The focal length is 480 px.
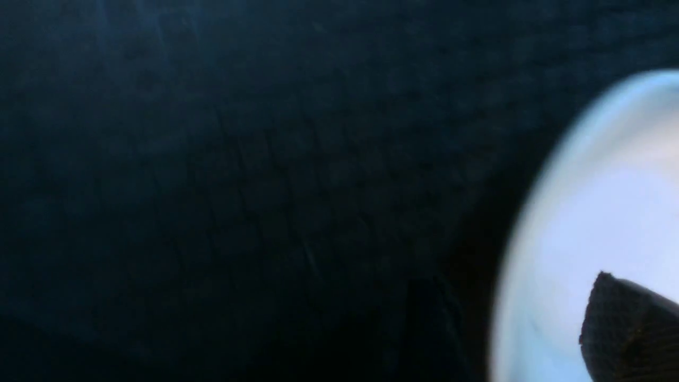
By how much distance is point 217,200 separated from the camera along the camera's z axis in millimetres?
126

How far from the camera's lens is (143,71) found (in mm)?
113

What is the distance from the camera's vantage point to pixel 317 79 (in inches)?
5.07

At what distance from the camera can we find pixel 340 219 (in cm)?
13.8

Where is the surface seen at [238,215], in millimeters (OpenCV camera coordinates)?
(-28, 5, 128)

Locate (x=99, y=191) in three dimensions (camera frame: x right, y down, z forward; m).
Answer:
(-0.059, -0.001, 0.117)

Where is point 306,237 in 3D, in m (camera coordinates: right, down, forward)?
(-0.010, 0.012, 0.135)

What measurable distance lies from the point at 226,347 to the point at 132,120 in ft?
0.22

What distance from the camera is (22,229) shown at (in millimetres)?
113

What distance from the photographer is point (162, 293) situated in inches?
4.96

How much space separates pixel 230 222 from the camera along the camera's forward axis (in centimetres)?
12.8

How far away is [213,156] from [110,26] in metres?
0.04

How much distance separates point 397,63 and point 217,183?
59 millimetres

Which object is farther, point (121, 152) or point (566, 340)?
point (566, 340)

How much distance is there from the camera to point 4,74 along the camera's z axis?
0.11 metres

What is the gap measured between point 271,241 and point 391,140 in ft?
0.15

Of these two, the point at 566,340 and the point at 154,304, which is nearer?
the point at 154,304

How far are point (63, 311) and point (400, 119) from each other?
0.10m

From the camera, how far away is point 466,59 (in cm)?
13.8

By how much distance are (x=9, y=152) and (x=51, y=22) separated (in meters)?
0.03
